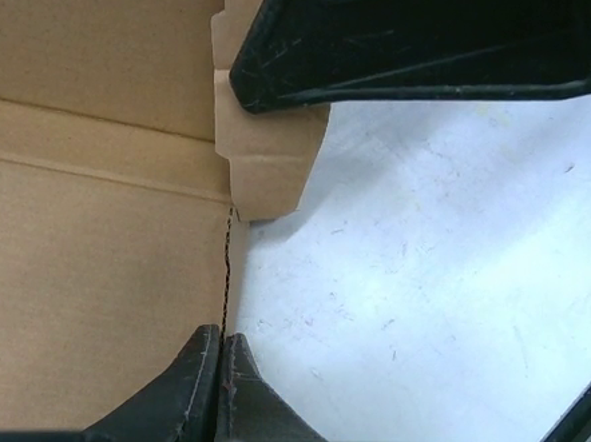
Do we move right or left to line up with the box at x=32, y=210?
Left
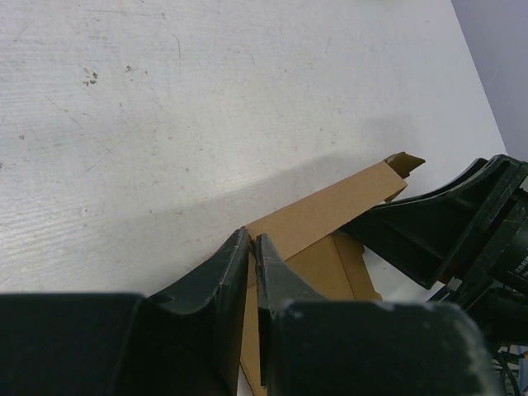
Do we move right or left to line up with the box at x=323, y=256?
Right
